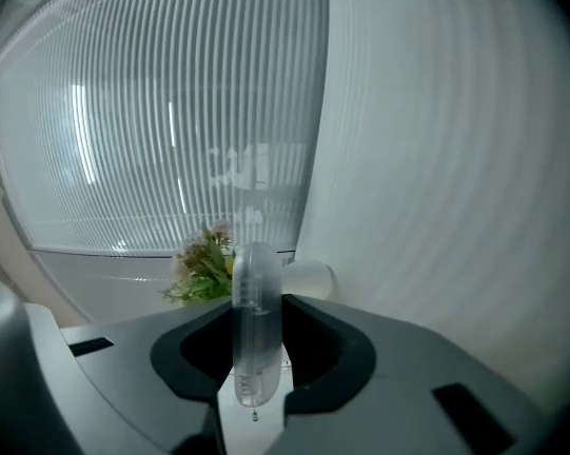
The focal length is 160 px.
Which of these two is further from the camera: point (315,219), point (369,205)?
Point (315,219)
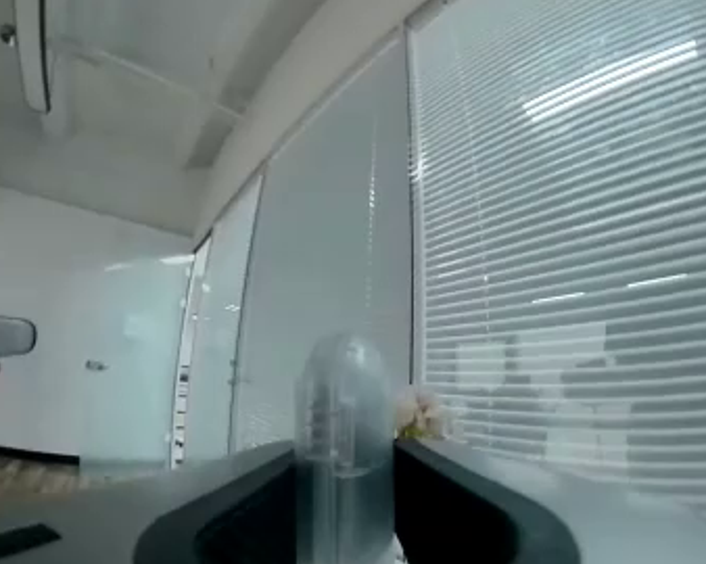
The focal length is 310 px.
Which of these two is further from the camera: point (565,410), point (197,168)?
Point (197,168)
